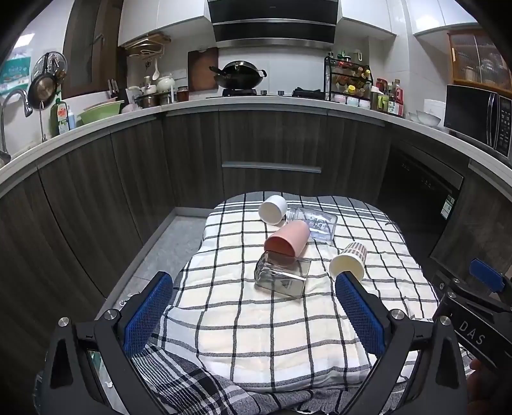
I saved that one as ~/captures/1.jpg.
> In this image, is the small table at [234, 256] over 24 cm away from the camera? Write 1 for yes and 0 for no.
1
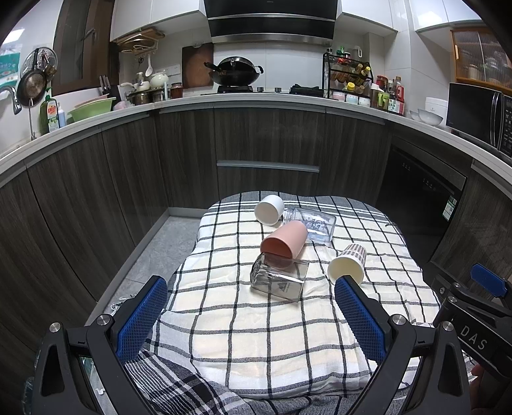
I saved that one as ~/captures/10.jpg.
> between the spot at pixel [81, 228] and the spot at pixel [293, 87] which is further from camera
The spot at pixel [293, 87] lies farther out.
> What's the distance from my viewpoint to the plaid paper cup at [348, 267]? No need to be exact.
Somewhere near 34 cm.
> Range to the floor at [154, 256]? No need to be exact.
The camera is 107 cm from the floor at [154, 256].
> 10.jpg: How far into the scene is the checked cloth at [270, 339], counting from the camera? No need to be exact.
Maybe 27 cm.
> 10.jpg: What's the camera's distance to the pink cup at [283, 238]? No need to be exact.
Somewhere near 38 cm.
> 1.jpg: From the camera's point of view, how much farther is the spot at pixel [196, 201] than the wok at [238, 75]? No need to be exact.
Close to 32 cm.
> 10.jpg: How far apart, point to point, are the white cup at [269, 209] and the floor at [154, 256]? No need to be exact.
Just about 89 cm.
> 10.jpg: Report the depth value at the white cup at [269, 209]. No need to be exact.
It's 52 cm away.
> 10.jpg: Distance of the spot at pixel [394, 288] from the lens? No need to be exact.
Maybe 34 cm.
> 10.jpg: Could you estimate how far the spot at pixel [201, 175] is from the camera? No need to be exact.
The camera is 122 cm from the spot at pixel [201, 175].
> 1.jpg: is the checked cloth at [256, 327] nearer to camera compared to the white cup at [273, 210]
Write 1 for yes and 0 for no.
1
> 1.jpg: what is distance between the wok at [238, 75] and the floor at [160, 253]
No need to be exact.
Around 121 cm, point to point.
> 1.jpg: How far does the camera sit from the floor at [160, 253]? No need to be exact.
Roughly 110 cm.
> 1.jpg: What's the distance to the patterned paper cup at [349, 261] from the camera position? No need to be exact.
Roughly 34 cm from the viewpoint.
